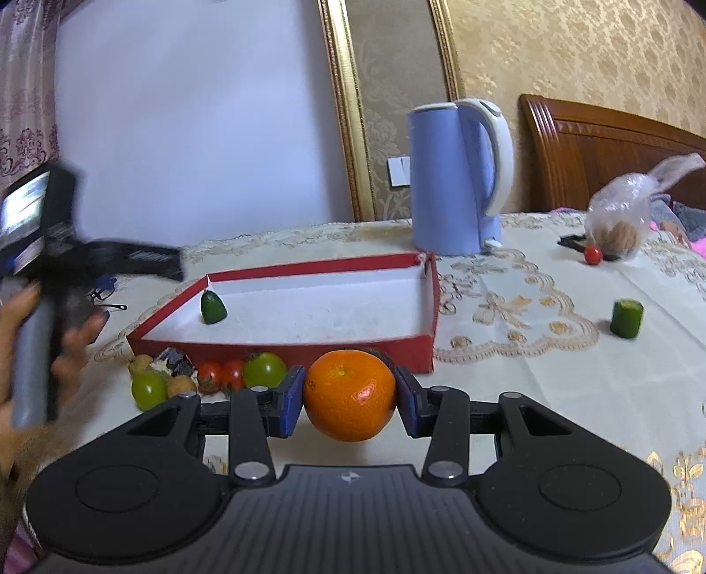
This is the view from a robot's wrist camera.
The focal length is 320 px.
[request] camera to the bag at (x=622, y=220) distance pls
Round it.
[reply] The depth is 33 cm.
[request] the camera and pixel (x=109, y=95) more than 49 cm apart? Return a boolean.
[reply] true
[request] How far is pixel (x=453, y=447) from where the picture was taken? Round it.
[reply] That's 6 cm.
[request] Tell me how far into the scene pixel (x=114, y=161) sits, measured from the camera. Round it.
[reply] 99 cm, roughly.
